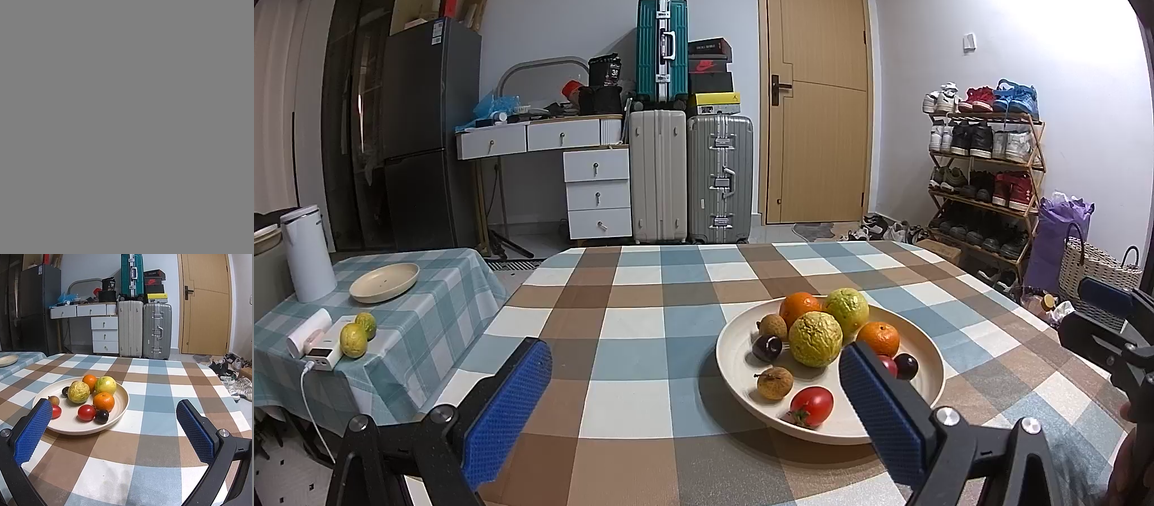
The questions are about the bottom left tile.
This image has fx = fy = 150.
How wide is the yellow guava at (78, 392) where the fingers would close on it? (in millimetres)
That'd be about 47mm.
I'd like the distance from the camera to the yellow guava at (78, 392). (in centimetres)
The yellow guava at (78, 392) sits about 31.6cm away.
